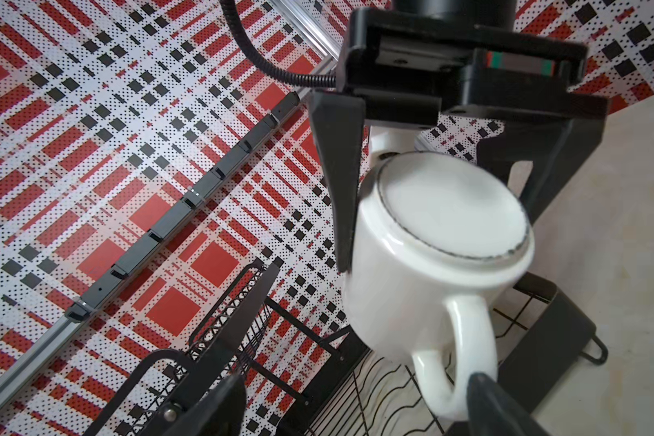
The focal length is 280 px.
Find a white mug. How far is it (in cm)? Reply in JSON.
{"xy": [443, 248], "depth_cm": 10.2}
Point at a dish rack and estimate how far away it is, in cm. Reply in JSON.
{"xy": [358, 427], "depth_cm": 39.1}
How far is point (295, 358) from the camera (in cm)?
65.5
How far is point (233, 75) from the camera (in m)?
0.645
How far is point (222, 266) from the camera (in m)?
0.604
